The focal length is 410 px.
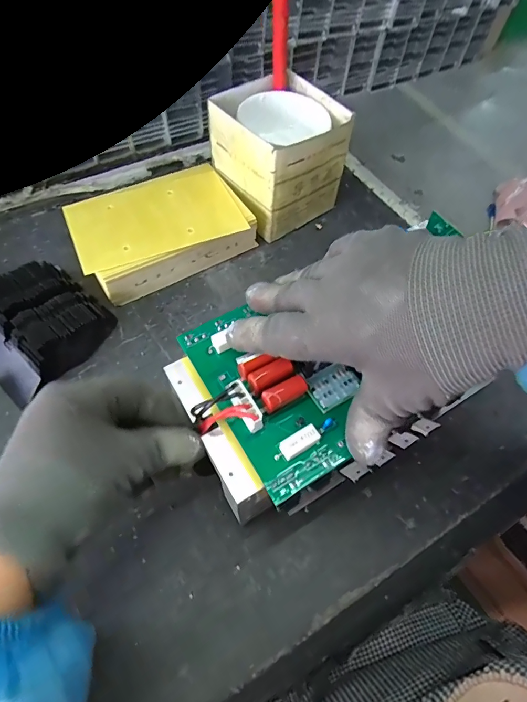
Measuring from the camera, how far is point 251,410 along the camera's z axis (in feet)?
0.76

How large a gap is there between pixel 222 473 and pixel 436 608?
358 mm

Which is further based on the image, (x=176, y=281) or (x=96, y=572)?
(x=176, y=281)

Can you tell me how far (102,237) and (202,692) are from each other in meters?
0.37

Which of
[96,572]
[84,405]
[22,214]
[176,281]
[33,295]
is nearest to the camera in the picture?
[84,405]

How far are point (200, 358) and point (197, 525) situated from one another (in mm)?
129

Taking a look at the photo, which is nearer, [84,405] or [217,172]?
[84,405]

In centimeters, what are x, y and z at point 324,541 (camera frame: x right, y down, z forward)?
(4.5, 14.1, 30.2)

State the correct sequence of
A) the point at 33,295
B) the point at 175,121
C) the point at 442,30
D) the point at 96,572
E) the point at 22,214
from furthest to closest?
the point at 442,30, the point at 175,121, the point at 22,214, the point at 33,295, the point at 96,572

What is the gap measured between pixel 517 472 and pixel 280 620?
22.8 centimetres

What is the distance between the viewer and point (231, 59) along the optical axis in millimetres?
524

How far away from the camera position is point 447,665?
34.9 cm

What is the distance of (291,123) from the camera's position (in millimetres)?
464

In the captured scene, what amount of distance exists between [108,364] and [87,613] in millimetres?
192

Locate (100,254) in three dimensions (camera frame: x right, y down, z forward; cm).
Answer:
(-15.3, -9.1, 38.4)

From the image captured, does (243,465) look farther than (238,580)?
No

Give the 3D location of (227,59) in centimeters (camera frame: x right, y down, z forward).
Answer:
(-4.6, -37.3, 52.2)

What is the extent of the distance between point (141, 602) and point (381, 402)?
21.1 centimetres

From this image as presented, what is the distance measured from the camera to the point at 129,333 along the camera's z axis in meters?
0.39

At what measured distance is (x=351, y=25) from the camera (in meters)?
0.58

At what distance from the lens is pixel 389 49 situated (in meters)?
0.65

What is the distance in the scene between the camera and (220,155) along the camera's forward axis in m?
0.44

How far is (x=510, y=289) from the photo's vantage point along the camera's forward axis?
0.539 ft
